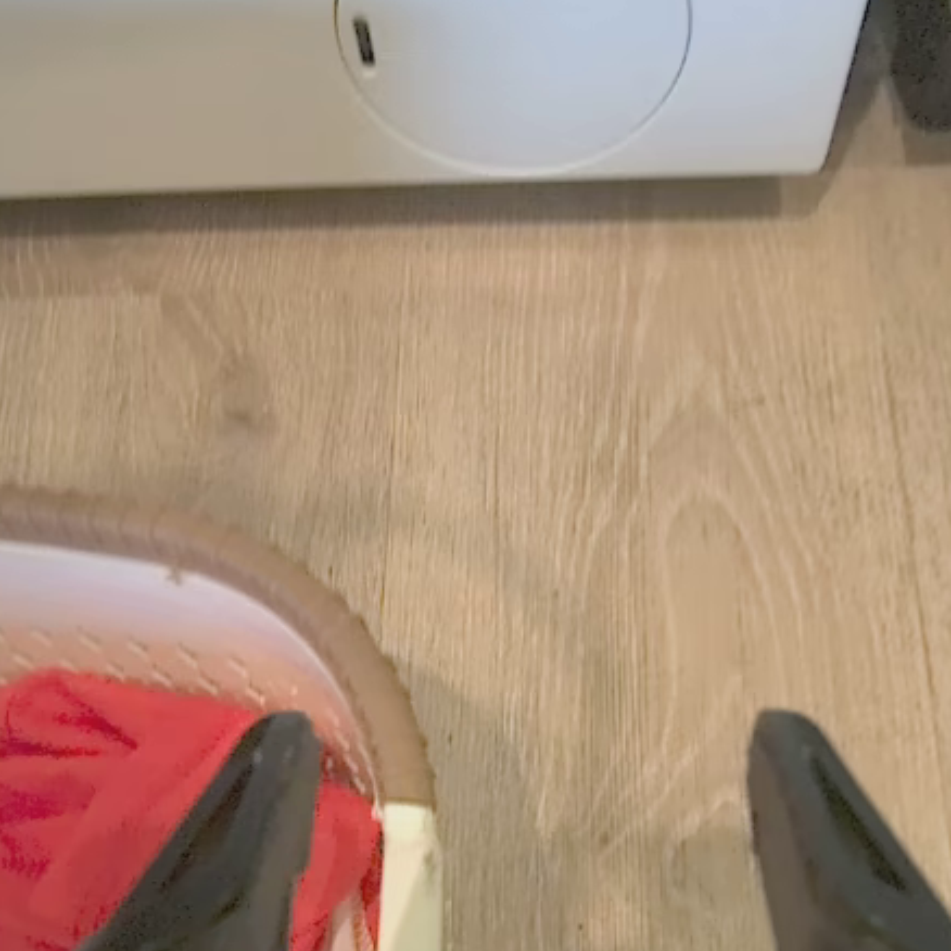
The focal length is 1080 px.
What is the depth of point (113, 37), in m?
0.340
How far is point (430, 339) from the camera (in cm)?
41.8
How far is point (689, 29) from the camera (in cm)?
33.9
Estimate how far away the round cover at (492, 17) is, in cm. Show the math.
Real size ≈ 11.0 cm
Edge pixels: (337, 17), (689, 17)
Size in the image = 689 - 337 = 352 px
Depth = focal length * real size / size in the image = 1080 * 11.0 / 352 = 33.8 cm
